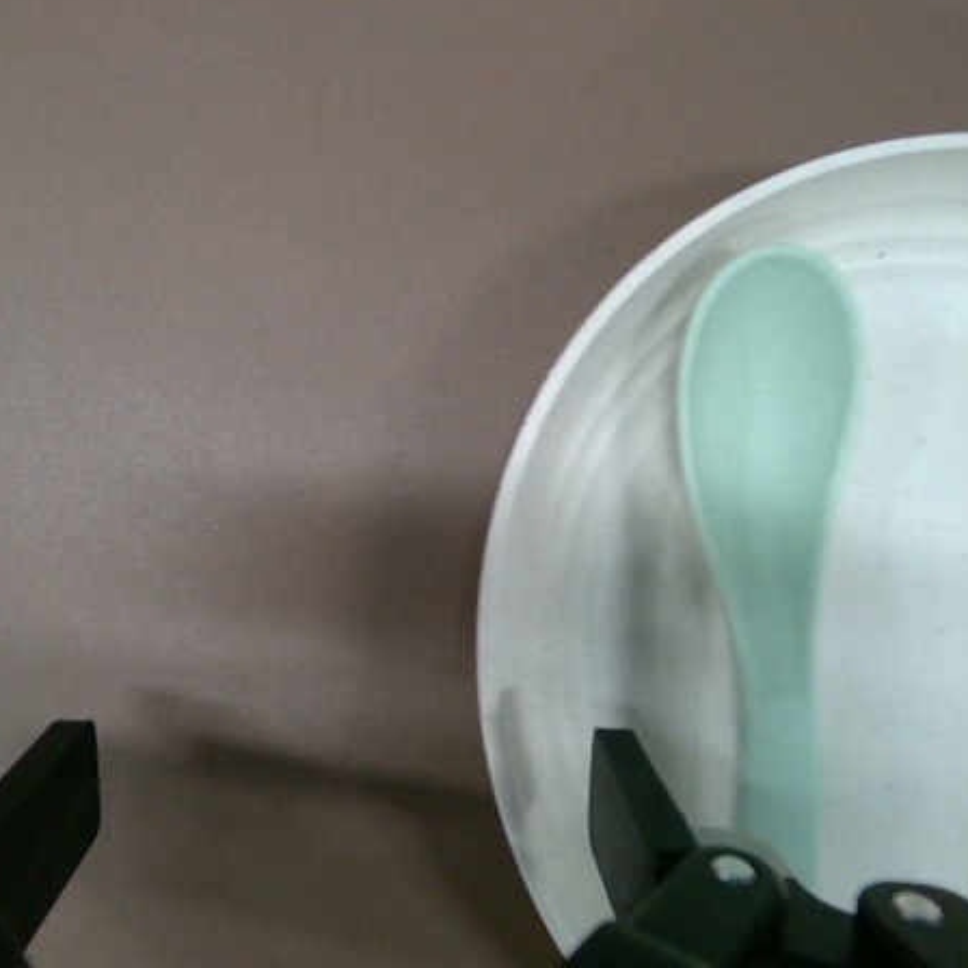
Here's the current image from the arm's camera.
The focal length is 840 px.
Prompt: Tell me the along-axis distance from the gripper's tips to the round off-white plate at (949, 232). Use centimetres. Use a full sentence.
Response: For the fingertips to be even with the round off-white plate at (949, 232), the arm must advance 2.7 cm.

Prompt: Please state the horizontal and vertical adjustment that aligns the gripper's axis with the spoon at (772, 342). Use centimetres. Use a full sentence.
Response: To line the gripper up with the spoon at (772, 342) in its own frame, it should move 8.8 cm right and 8.5 cm up.

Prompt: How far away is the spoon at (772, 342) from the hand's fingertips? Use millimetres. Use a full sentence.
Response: Measured at the fingertips, my distance to the spoon at (772, 342) is 123 mm.

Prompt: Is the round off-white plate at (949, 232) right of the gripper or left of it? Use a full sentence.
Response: In the photo, the round off-white plate at (949, 232) is found to the right of the gripper.

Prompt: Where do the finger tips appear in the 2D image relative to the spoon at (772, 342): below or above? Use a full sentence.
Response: The finger tips appear below the spoon at (772, 342) in the 2D image.

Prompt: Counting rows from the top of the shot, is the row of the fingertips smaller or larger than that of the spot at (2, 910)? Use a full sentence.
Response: The row number is smaller for the fingertips.

